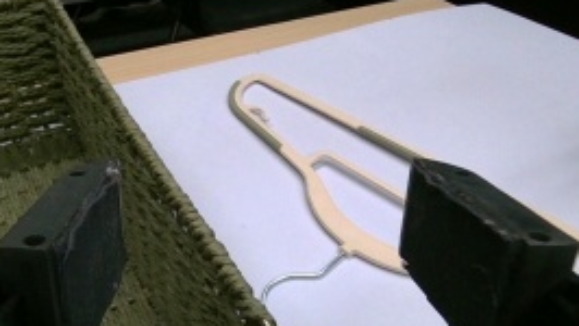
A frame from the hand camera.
Guess how far the spot at (493,233) is from the lens. (in centimetres)
7.9 centimeters
Guess how far the spot at (233,64) is from the lens. (in centimetres)
51.6 centimeters
Guess how far the spot at (540,194) is from the lens. (in centimetres)
40.2 centimeters
Guess how far the spot at (159,68) is from the lens. (in centimetres)
52.2 centimeters
Guess how far the spot at (253,177) is from the lens. (in centimetres)
37.2 centimeters
Guess how far the spot at (462,320) is from the lens. (in centimetres)
8.8 centimeters
Range to the spot at (146,240) in centimetres?
23.0 centimeters
Could you tell me how far apart the spot at (493,233) and the spot at (540,194) really are in centimetres?
36.3 centimeters
